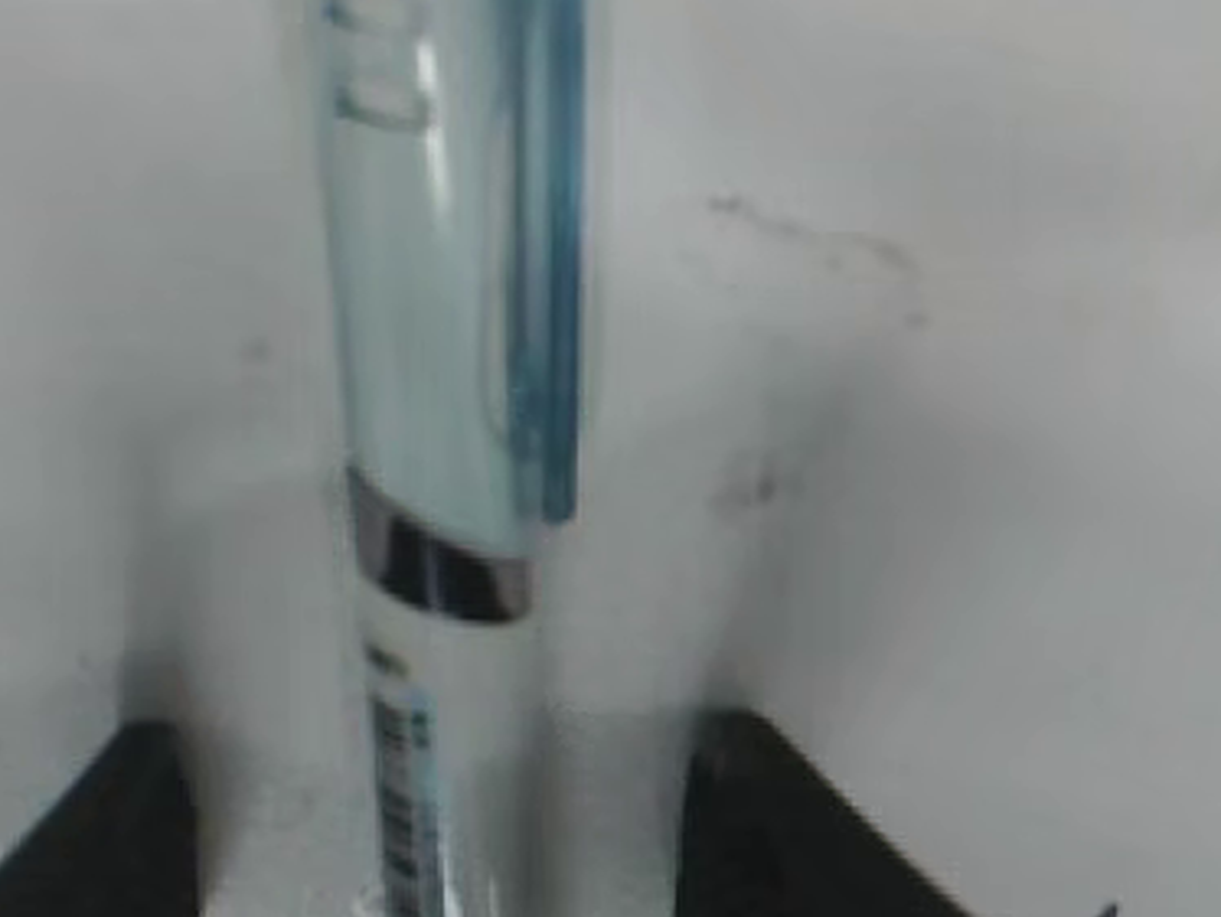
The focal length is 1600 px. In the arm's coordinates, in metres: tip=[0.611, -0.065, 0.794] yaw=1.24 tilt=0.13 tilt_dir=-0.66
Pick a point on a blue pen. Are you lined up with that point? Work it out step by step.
Blue pen: at (445, 595)
Going straight down, the gripper lands at: (428, 765)
Offset right in the picture ≈ 0.001 m
Offset up in the picture ≈ 0.024 m
Picture right, in the arm's axes = (cos(yaw), sin(yaw)) = (cos(1.24), sin(1.24)) = (0.325, 0.946)
Picture up, in the arm's axes = (-sin(yaw), cos(yaw)) = (-0.946, 0.325)
Move = offset right × picture right + offset up × picture up = 0.001 × (0.325, 0.946) + 0.024 × (-0.946, 0.325) = (-0.022, 0.009) m
New position = tip + move = (0.611, -0.065) + (-0.022, 0.009) = (0.589, -0.056) m
Distance to move = √((-0.022)² + 0.009²) = 0.024 m
Lined up (within 0.02 m)? 0.024 ≥ 0.02, so no
